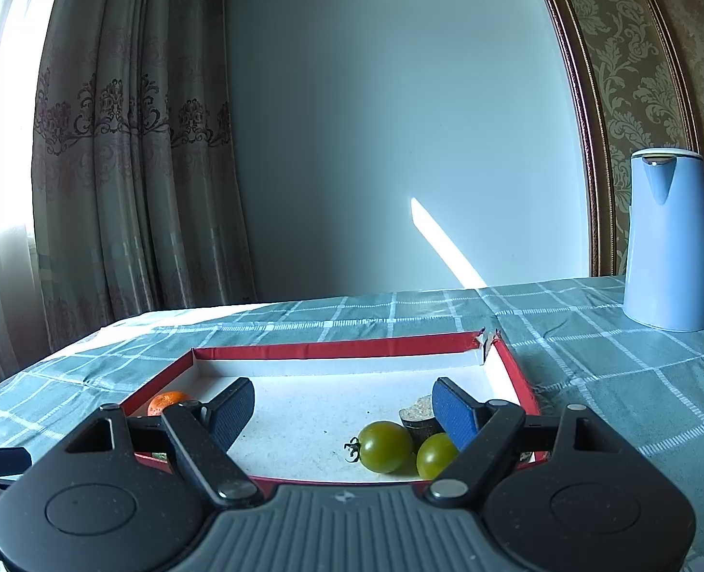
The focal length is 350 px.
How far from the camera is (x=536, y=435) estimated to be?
83mm

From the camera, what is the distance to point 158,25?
86.6cm

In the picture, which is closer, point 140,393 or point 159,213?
point 140,393

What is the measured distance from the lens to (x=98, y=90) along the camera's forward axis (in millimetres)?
747

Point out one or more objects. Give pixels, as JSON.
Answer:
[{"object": "light blue kettle", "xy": [669, 239]}]

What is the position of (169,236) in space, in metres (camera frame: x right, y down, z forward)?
(-0.571, -0.158, 1.022)

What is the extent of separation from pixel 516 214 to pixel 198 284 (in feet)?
3.499

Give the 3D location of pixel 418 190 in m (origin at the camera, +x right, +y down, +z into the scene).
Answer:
(0.210, -0.300, 1.097)

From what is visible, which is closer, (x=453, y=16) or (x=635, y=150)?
(x=635, y=150)

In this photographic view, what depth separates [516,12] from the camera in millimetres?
806

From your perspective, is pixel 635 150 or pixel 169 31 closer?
pixel 635 150

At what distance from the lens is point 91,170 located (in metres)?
0.788

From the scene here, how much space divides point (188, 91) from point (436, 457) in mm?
1405

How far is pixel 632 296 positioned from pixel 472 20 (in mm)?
998

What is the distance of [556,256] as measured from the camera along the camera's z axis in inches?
37.29

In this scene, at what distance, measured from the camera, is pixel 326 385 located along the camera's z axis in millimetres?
331

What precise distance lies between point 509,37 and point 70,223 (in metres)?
1.408

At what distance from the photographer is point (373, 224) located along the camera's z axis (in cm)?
118.7
